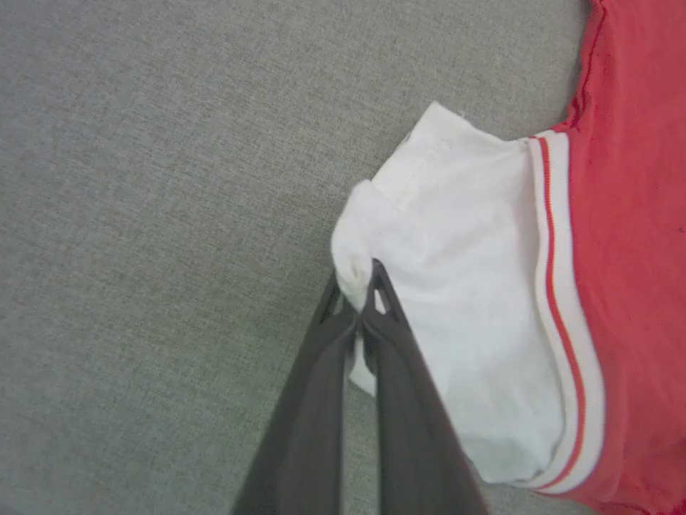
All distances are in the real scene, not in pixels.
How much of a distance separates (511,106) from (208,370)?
0.575 feet

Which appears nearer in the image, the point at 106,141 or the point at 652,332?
the point at 106,141

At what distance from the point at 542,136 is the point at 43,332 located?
216 mm

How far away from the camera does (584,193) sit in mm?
156

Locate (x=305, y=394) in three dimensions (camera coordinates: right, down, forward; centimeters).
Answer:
(-0.7, 2.5, 6.4)

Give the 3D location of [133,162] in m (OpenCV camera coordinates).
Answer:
(-0.081, -0.037, 0.133)

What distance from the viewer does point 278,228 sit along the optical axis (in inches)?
5.38

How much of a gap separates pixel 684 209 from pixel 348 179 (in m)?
0.17

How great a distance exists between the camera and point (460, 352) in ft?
0.45

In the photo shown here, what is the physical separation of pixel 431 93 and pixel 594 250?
103 millimetres

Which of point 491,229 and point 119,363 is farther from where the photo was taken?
point 491,229

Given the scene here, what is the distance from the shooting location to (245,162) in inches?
5.47

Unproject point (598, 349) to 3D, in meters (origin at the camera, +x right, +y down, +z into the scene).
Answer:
(0.104, 0.037, 0.139)

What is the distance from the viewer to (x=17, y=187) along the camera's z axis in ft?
0.42

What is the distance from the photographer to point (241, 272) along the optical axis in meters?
0.13

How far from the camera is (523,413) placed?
0.13 metres

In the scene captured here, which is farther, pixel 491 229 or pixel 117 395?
pixel 491 229

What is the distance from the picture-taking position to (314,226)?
0.454ft

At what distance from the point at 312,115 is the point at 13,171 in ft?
0.38

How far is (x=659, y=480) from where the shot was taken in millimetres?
147

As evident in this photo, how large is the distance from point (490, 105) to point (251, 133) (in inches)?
4.38
